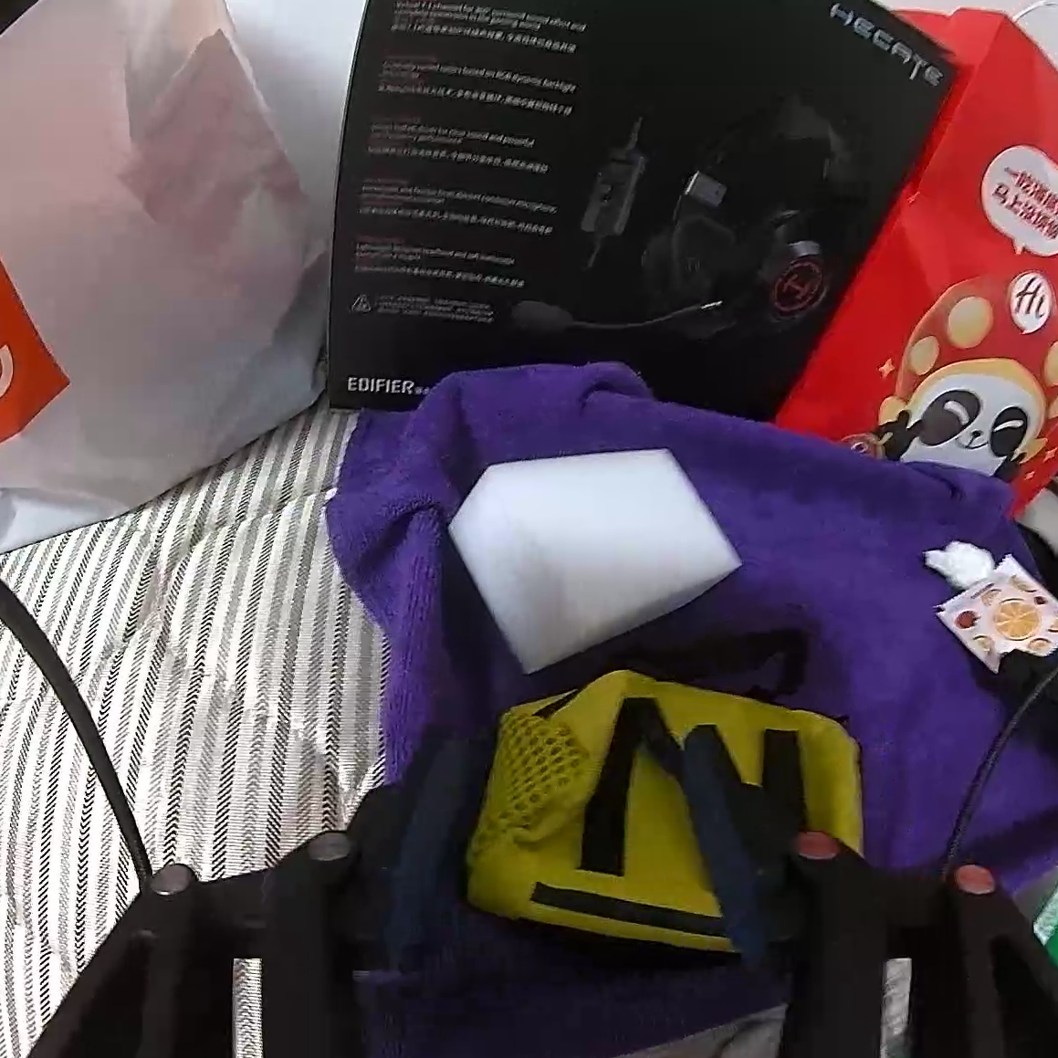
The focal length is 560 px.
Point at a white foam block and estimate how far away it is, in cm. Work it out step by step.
Position in the image: (590, 556)
Edges: (547, 458), (637, 626)
Size in pixels = sqrt((637 - 547)^2 + (626 - 458)^2) = 191 px
True size ≈ 5.3 cm
Depth = focal length * true size / size in pixels = 560 * 5.3 / 191 = 15.5 cm
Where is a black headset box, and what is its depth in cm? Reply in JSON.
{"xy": [581, 191], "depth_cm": 15.9}
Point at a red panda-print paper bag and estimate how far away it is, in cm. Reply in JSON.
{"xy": [991, 282], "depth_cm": 17.8}
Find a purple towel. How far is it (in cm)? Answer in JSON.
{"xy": [854, 556], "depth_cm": 24.7}
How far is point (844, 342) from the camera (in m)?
0.215
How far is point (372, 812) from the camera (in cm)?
8.6
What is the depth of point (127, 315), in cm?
10.8
